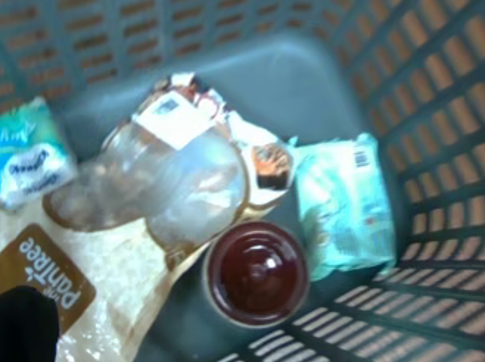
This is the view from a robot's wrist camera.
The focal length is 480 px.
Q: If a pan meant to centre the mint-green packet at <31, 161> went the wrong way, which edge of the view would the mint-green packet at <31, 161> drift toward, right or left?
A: Left
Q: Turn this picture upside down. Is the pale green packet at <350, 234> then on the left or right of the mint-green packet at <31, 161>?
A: Left
